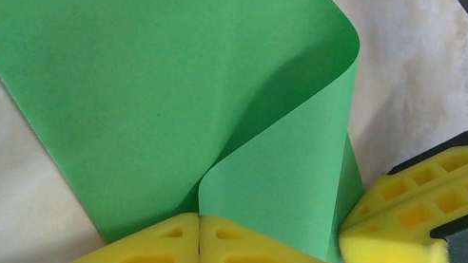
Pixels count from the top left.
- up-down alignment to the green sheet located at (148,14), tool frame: up 5.1 centimeters
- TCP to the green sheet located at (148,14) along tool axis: 1.8 centimeters
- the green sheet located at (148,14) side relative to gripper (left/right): left
